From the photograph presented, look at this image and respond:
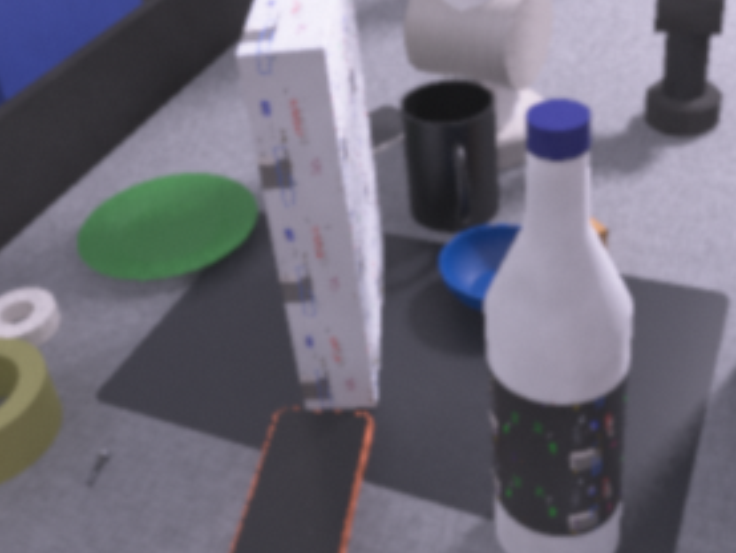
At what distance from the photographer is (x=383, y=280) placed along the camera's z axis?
846 millimetres

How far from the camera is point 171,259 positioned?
2.943 ft

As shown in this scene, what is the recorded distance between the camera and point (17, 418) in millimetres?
692

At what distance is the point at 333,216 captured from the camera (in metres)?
0.621

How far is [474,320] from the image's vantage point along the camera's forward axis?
0.794 m

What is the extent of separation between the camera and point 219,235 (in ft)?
3.003

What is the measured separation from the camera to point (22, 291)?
0.857m

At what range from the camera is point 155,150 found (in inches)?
42.22

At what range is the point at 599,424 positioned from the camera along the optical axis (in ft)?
1.726
